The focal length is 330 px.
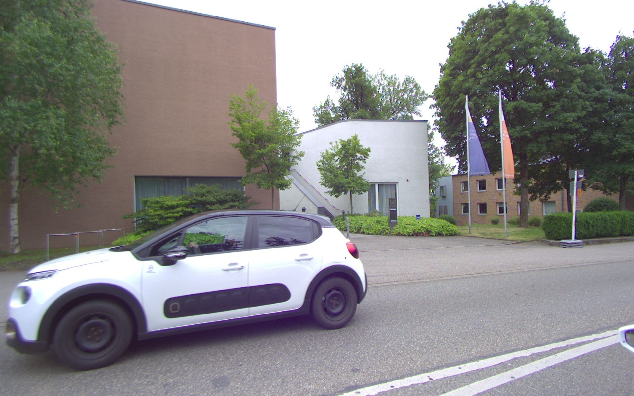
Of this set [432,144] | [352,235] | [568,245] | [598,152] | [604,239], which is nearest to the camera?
[352,235]

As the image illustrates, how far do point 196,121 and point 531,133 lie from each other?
1878 cm

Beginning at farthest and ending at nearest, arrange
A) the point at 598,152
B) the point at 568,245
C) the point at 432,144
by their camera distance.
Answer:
1. the point at 432,144
2. the point at 598,152
3. the point at 568,245

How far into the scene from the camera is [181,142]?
14.6 m

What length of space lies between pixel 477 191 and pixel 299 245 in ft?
150

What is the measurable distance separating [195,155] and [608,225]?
66.5 ft

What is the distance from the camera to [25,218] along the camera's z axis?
1242 cm

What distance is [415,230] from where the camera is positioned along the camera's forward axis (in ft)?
52.9

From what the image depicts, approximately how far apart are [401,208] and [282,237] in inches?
780

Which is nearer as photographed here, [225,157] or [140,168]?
[140,168]

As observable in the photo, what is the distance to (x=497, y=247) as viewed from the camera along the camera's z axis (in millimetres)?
12671

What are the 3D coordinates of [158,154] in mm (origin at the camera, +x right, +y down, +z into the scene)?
(-7038, -1949, 14273)

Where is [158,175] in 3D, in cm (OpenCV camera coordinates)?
(-720, -109, 1458)

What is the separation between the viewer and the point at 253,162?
1327cm

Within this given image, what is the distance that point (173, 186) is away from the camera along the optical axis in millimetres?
15003

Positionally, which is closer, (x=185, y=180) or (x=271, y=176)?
(x=271, y=176)

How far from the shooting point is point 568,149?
2305 centimetres

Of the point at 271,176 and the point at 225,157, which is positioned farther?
the point at 225,157

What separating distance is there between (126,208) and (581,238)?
65.7ft

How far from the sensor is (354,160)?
20340mm

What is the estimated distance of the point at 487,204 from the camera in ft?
141

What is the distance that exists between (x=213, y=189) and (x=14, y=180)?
6.09 m

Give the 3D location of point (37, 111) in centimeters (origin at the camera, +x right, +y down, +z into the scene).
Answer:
(-706, -213, 814)
